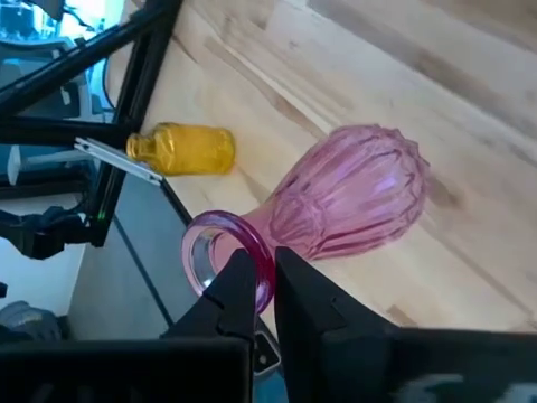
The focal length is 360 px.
Scanning the photo from left to right, which object comes up first: the ribbed pink vase at pixel [341, 206] or the yellow vase at pixel [182, 149]?
Answer: the yellow vase
Turning the camera which way, left or right, would succeed in moving the yellow vase at pixel [182, 149] toward the centre of the frame?
Answer: left
